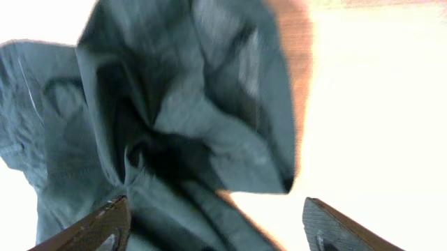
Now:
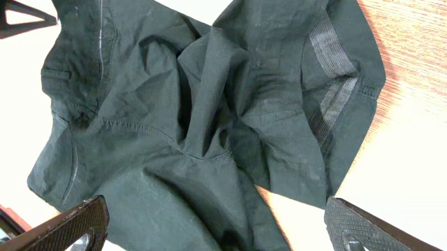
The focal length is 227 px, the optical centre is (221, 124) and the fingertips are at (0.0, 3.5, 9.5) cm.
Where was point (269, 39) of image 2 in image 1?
[150, 32]
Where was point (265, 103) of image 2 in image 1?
[171, 101]
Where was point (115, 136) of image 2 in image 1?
[74, 187]
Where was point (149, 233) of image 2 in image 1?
out of view
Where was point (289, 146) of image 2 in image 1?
[222, 135]
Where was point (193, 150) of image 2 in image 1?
[114, 180]
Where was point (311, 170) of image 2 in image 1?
[255, 154]
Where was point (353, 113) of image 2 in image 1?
[270, 72]
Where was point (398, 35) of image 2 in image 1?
out of view
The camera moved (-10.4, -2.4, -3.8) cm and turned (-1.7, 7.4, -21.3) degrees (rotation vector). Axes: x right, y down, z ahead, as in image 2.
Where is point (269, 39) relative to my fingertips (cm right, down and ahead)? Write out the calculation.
Same point in image 1: (150, 32)
Lens distortion: small
With the camera's turn undone = (150, 32) rotated by (1.7, -7.4, 21.3) degrees = (158, -6)
Disparity in x = 158 − 269 = -111 px
Pixels from centre = 158 − 221 = -63 px
Depth = (focal length × move right − pixels from centre × move ahead) / disparity = (227 × (-10.4) − (-63) × (-3.8)) / (-111) = (-2360.8 − 239.4) / (-111) = -2600.2 / (-111) = 23.4 cm
Right of the camera = (x − centre x) × depth / focal length = (269 − 221) × 23.4 / 227 = 4.9 cm
Down from the camera = (y − centre y) × depth / focal length = (39 − 124) × 23.4 / 227 = -8.8 cm
From the fingertips = (right, down, depth) − fingertips = (4.9, -8.8, 23.4) − (0.0, 3.5, 9.5) = (4.9, -12.3, 13.9) cm
Between the fingers? no
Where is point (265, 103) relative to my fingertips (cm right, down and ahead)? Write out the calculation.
Same point in image 1: (171, 101)
Lens distortion: small
With the camera's turn undone = (171, 101) rotated by (1.7, -7.4, 21.3) degrees = (153, 71)
Disparity in x = 153 − 265 = -112 px
Pixels from centre = 153 − 221 = -68 px
Depth = (focal length × move right − pixels from centre × move ahead) / disparity = (227 × (-10.4) − (-68) × (-3.8)) / (-112) = (-2360.8 − 258.4) / (-112) = -2619.2 / (-112) = 23.4 cm
Right of the camera = (x − centre x) × depth / focal length = (265 − 221) × 23.4 / 227 = 4.5 cm
Down from the camera = (y − centre y) × depth / focal length = (103 − 124) × 23.4 / 227 = -2.2 cm
From the fingertips = (right, down, depth) − fingertips = (4.5, -2.2, 23.4) − (0.0, 3.5, 9.5) = (4.5, -5.7, 13.9) cm
Between the fingers? no
